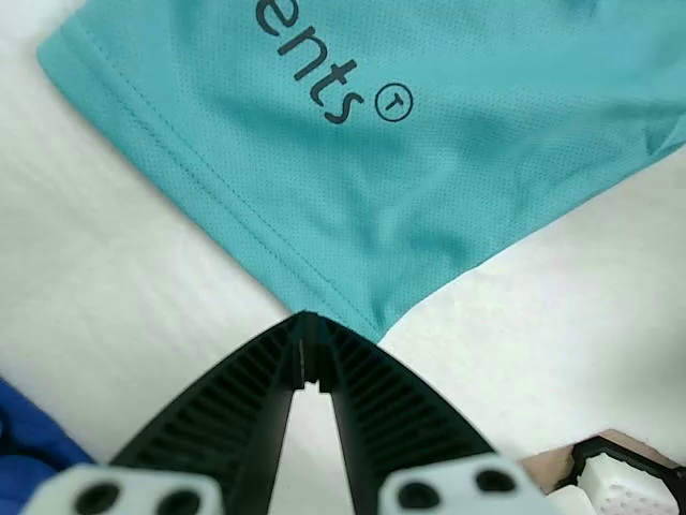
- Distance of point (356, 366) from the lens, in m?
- It's 0.109m away.
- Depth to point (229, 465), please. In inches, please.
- About 3.2in.
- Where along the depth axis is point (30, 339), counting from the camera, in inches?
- 8.1in.
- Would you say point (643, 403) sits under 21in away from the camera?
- yes
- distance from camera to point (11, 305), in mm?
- Close to 197mm.
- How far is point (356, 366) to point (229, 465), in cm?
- Best guess: 3.7cm.
